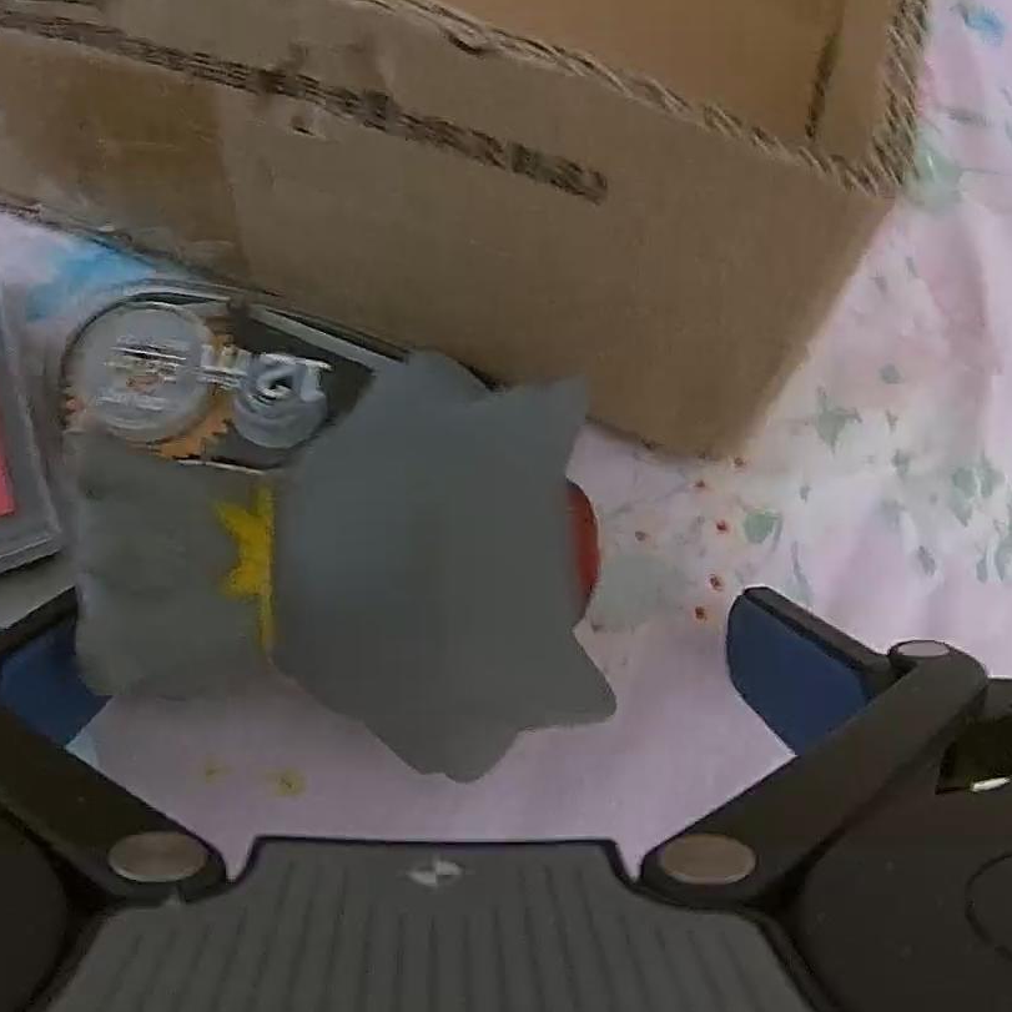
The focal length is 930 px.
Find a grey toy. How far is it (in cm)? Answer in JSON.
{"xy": [399, 573], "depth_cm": 12.2}
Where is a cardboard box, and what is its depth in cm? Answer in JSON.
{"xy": [427, 116], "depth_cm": 12.1}
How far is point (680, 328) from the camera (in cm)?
13.4
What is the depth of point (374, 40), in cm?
11.4
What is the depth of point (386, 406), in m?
0.132
